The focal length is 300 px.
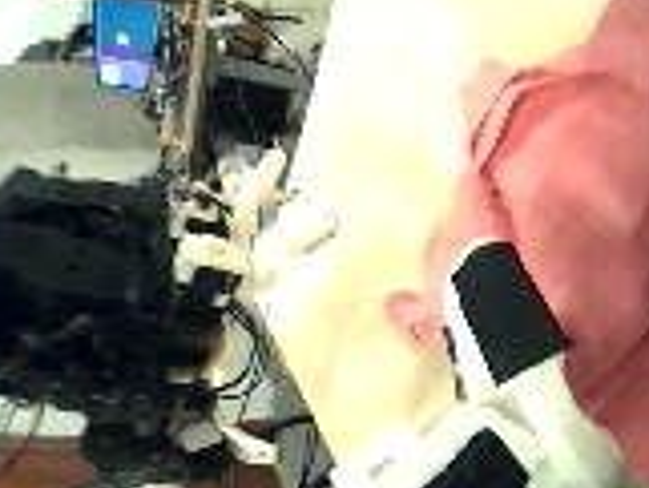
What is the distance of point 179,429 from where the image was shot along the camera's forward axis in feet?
0.545

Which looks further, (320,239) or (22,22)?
(22,22)

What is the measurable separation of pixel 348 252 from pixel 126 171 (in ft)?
7.253

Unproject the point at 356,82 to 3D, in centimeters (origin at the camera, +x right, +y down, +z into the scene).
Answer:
(5.2, -20.3, 37.8)

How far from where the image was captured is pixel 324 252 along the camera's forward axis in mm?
428

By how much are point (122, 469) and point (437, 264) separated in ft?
0.829

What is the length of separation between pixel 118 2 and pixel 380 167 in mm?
1600

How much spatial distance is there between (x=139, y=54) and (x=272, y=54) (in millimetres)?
1041

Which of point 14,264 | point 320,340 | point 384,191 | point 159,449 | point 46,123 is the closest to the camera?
point 14,264

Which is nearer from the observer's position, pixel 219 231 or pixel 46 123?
pixel 219 231

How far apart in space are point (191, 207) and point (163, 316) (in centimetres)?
5.7

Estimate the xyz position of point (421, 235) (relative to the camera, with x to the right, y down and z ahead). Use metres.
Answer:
(0.094, -0.008, 0.305)

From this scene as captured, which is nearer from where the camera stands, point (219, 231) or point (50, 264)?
point (50, 264)

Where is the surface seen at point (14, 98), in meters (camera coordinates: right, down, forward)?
(-2.002, -1.103, 1.230)

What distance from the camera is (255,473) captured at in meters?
1.308

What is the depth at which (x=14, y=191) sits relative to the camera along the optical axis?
109 mm

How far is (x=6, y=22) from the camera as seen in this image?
1544 mm

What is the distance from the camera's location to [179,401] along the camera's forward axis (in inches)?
5.08

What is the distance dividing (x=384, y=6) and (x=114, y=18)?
158.2cm

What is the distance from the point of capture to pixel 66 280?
3.51 inches

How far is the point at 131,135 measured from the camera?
1953 mm

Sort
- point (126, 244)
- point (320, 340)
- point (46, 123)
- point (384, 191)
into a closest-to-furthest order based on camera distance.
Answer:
point (126, 244) → point (384, 191) → point (320, 340) → point (46, 123)

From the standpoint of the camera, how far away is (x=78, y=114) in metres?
1.615
